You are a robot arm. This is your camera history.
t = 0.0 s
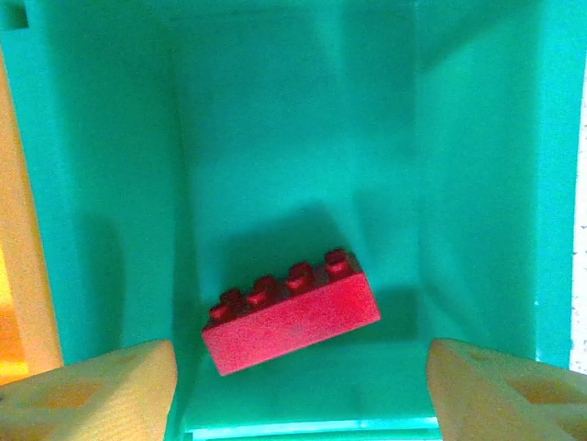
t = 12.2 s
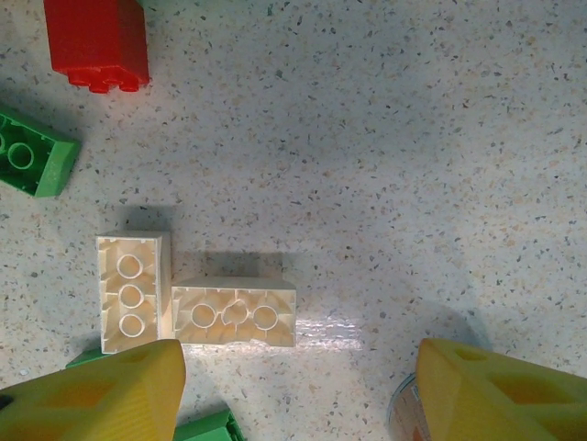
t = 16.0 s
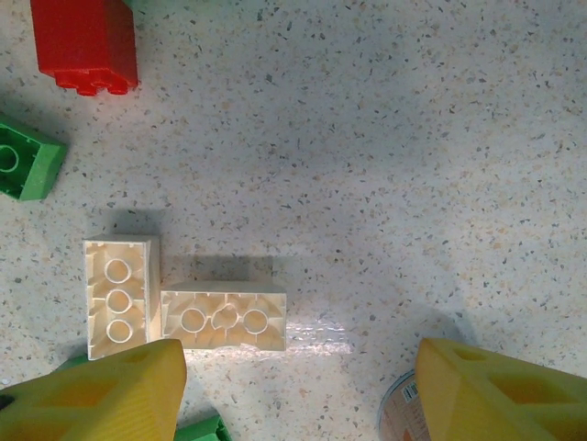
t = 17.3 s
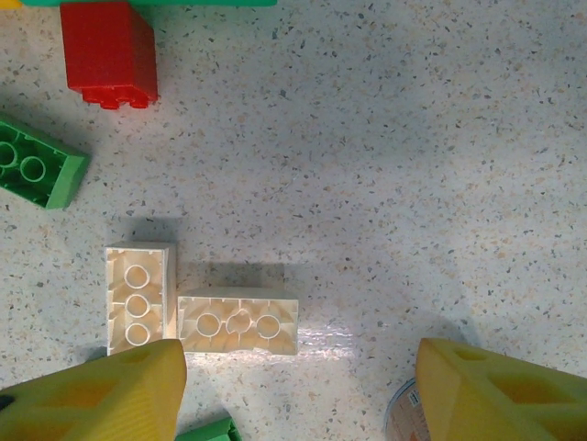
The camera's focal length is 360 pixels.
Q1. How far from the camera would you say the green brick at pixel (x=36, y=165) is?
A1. 7.3 inches

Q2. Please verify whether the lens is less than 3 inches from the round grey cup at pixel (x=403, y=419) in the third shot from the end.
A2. No

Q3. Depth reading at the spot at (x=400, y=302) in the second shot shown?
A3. 8.1 inches

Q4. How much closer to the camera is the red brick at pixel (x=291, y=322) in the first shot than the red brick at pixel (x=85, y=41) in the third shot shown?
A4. 1.0 inches

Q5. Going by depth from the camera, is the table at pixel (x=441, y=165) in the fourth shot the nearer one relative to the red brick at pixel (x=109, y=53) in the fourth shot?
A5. No

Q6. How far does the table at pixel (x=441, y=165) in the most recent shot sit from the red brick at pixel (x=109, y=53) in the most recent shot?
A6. 7.1 inches

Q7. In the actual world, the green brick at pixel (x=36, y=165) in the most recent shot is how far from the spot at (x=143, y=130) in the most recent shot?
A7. 2.2 inches

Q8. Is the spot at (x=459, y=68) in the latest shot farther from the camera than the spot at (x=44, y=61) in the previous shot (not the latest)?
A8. Yes

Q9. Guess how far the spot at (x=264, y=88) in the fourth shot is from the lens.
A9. 7.8 inches

